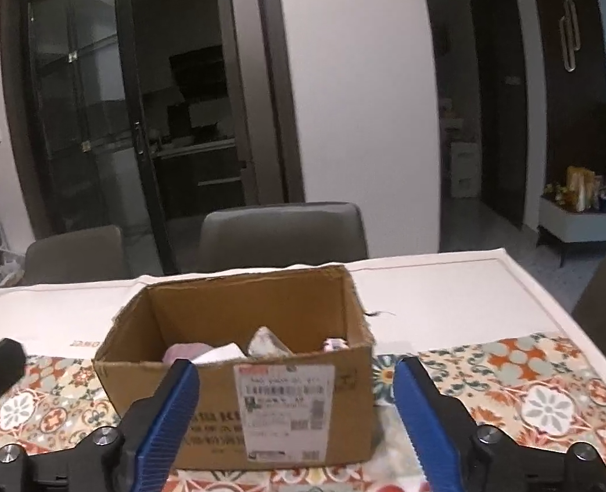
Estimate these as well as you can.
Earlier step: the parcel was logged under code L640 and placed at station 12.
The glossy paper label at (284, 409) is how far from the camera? The glossy paper label at (284, 409) is at a depth of 0.26 m.
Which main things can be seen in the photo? Cardboard box, table, chairs, glass door, gripper fingers
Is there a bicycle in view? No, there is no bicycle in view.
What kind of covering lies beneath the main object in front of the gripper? A patterned, floral-tile tablecloth
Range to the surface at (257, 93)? The surface at (257, 93) has a depth from the camera of 1.50 m.
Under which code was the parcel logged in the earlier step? The parcel was logged under code L640.
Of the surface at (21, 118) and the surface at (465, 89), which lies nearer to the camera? In this photo, of the surface at (21, 118) and the surface at (465, 89), the one closer to the camera is the surface at (21, 118).
